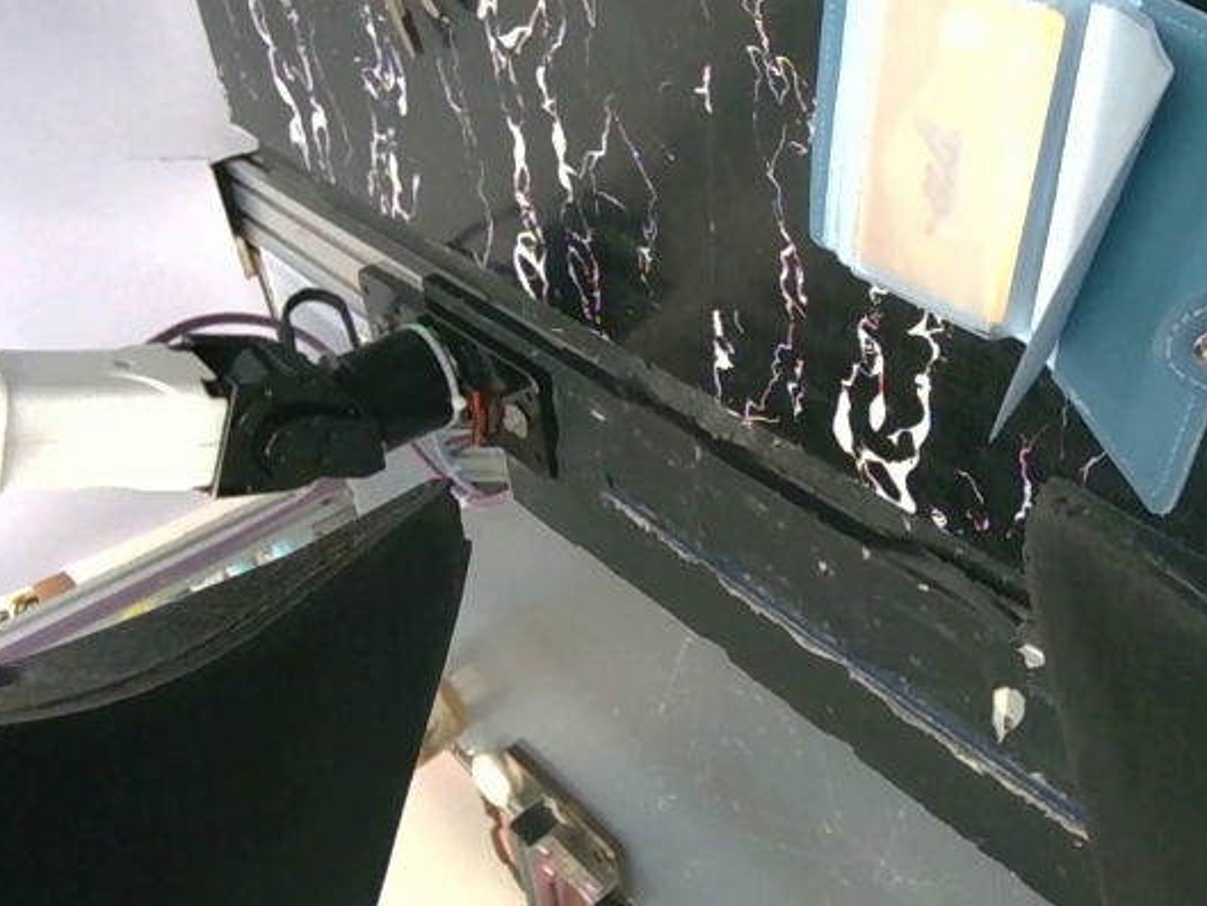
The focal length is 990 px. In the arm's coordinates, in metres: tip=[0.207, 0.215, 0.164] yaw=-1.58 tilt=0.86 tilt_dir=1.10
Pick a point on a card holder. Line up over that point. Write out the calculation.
Card holder: pixel (1173, 336)
Going straight down, the gripper lands at: (1128, 264)
Offset right in the picture ≈ 0.028 m
Offset up in the picture ≈ 0.008 m, after correcting for the viewing angle (in raw pixels, the point is below the landing spot)
Picture right, in the arm's axes = (cos(yaw), sin(yaw)) = (cos(-1.58), sin(-1.58)) = (-0.009, -1.000)
Picture up, in the arm's axes = (-sin(yaw), cos(yaw)) = (1.000, -0.009)
Move = offset right * picture right + offset up * picture up = 0.028 * (-0.009, -1.000) + 0.008 * (1.000, -0.009) = (0.008, -0.028) m
New position = tip + move = (0.207, 0.215) + (0.008, -0.028) = (0.215, 0.187) m
Length of the move = sqrt(0.008^2 + (-0.028)^2) = 0.029 m
Lined up already (within 0.02 m)? 0.029 >= 0.02, so no
